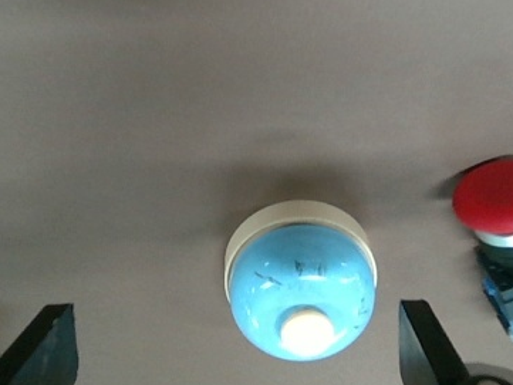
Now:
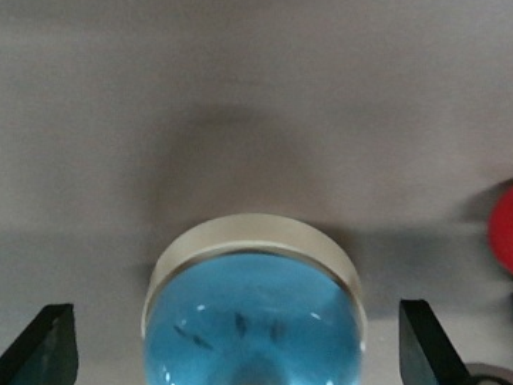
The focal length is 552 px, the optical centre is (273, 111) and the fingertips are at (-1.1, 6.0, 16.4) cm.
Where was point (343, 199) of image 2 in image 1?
[356, 186]
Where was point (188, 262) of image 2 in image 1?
[256, 234]
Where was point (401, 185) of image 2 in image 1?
[394, 175]
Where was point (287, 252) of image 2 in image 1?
[322, 222]
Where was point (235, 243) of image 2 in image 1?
[287, 219]
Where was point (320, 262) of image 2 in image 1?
[343, 228]
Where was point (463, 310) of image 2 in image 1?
[441, 261]
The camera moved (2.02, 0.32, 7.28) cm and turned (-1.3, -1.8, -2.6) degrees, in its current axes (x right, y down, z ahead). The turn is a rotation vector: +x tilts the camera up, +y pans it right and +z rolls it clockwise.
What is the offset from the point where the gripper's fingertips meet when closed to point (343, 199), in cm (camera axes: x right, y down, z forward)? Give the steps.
Same point in image 1: (356, 186)
Lens distortion: small
Corrected for the turn = (356, 186) rotated by (1.3, 1.8, 2.6) degrees = (370, 178)
Shift in x = 370 - 343 = 27 px
Pixels from centre = 370 - 273 = 97 px
Depth = (focal length * move right - pixels from centre * move ahead) / shift = (552 * 2.02 - 97 * 7.28) / 27 = (1115.04 - 706.16) / 27 = 408.88 / 27 = 15.1 cm
Right of the camera = (x - centre x) * depth / focal length = (343 - 273) * 15.1 / 552 = 1.9 cm
Down from the camera = (y - centre y) * depth / focal length = (199 - 111) * 15.1 / 552 = 2.4 cm
Offset = (right, down, depth) - fingertips = (1.9, 2.4, 15.1) - (-1.1, 6.0, 16.4) = (3.0, -3.6, -1.3) cm
Between the fingers? no
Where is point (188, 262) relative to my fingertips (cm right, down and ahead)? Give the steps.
Same point in image 1: (256, 234)
Lens distortion: small
Corrected for the turn = (256, 234) rotated by (1.3, 1.8, 2.6) degrees = (268, 220)
Shift in x = 268 - 188 = 80 px
Pixels from centre = 268 - 273 = -5 px
Depth = (focal length * move right - pixels from centre * move ahead) / shift = (552 * 2.02 - (-5) * 7.28) / 80 = (1115.04 - (-36.4)) / 80 = 1151.44 / 80 = 14.4 cm
Right of the camera = (x - centre x) * depth / focal length = (188 - 273) * 14.4 / 552 = -2.2 cm
Down from the camera = (y - centre y) * depth / focal length = (262 - 111) * 14.4 / 552 = 3.9 cm
Offset = (right, down, depth) - fingertips = (-2.2, 3.9, 14.4) - (-1.1, 6.0, 16.4) = (-1.1, -2.1, -2.0) cm
Between the fingers? no
